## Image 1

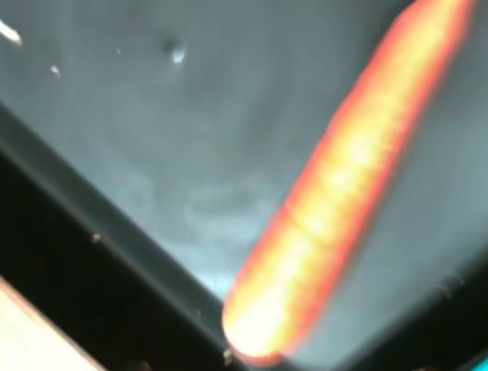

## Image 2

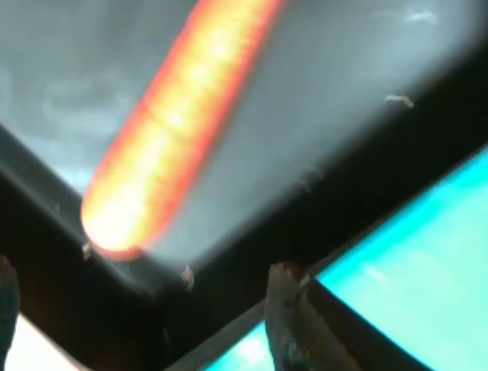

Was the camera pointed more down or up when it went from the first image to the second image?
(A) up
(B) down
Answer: (B)
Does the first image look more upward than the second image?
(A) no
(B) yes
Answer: (B)
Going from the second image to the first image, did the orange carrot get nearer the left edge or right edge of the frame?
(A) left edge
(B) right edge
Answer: (B)
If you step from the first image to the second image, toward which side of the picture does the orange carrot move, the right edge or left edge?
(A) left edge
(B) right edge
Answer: (A)
